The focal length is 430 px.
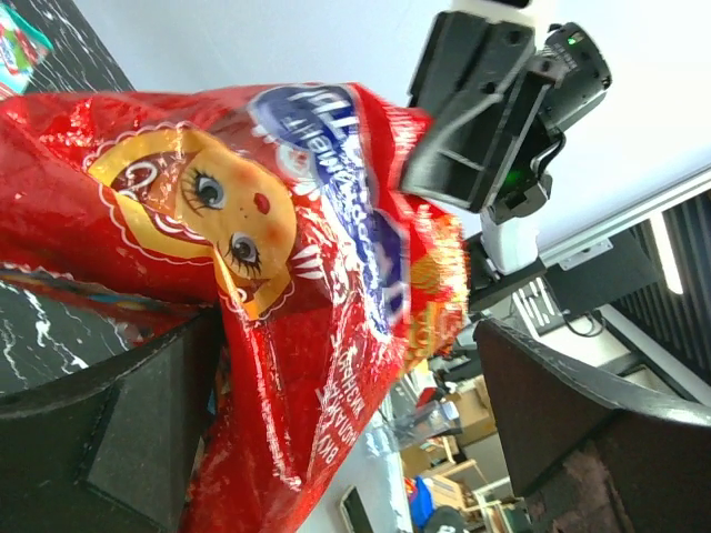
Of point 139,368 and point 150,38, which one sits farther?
point 150,38

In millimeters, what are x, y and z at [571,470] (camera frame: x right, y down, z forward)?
(44, 41, 87)

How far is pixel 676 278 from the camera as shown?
2.83 meters

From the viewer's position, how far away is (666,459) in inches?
2.43

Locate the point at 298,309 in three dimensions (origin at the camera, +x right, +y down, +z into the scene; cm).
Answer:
(-1.7, 1.1, 12.8)

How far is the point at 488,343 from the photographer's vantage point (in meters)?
0.14

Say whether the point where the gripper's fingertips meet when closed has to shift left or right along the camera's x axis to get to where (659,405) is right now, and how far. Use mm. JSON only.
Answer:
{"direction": "right", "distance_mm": 55}

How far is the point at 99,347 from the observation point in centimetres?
35.1

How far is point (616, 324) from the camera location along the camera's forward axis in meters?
3.62

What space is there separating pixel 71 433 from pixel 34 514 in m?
0.01

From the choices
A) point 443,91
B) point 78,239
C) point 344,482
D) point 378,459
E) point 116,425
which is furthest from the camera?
point 378,459

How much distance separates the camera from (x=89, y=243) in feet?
0.37

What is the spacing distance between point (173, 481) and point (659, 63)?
90.2cm

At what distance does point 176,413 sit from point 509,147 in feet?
0.72

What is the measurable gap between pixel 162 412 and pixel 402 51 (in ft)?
2.37

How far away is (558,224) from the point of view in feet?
2.85

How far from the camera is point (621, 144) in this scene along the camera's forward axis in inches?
30.84

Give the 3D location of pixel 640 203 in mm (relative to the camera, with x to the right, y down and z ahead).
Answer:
(560, -132, 847)

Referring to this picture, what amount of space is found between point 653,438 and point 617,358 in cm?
415.8

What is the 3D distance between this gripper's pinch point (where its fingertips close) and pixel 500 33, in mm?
183

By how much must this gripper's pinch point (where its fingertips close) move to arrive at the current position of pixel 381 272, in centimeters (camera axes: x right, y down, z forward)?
(1.1, -1.9, 0.9)

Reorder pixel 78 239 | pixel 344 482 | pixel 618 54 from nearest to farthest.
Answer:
pixel 78 239
pixel 344 482
pixel 618 54

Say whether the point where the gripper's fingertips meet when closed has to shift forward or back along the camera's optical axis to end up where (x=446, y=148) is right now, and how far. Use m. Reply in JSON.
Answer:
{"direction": "forward", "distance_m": 0.061}

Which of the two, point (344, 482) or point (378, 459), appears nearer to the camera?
point (344, 482)

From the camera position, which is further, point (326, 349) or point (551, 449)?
point (326, 349)

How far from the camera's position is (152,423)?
0.10m

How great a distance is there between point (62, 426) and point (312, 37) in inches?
28.85
